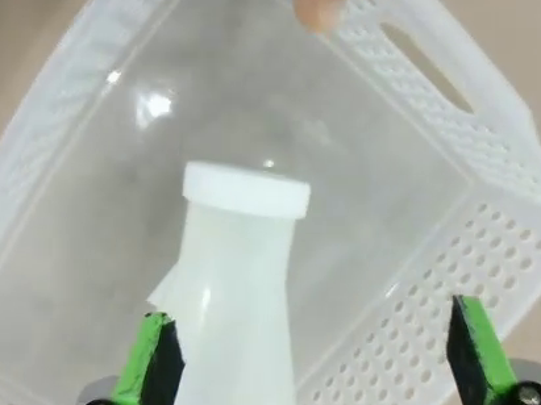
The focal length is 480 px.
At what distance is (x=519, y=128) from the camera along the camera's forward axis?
0.538ft

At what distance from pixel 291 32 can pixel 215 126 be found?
56 millimetres

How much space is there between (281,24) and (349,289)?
14.5 cm

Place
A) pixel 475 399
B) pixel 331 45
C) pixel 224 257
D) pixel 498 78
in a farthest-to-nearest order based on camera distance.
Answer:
pixel 331 45
pixel 224 257
pixel 498 78
pixel 475 399

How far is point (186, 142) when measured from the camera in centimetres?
21.7

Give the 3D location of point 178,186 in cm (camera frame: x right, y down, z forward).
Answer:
(-4.4, -0.8, 22.3)

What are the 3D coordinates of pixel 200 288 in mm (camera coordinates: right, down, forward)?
(-28, 34, 188)

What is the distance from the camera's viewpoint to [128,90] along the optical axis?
20.4cm

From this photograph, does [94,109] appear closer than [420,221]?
Yes

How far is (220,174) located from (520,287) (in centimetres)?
14.3

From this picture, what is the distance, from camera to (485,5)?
0.726 ft

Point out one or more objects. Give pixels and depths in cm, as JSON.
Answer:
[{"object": "flask", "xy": [236, 275], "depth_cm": 18.6}]

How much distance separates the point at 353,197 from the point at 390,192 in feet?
0.068

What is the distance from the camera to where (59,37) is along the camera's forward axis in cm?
19.3

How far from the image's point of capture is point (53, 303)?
23.0 cm

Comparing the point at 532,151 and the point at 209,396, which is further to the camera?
the point at 209,396

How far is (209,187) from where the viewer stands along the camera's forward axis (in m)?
0.177

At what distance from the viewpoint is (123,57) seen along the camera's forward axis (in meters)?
0.199
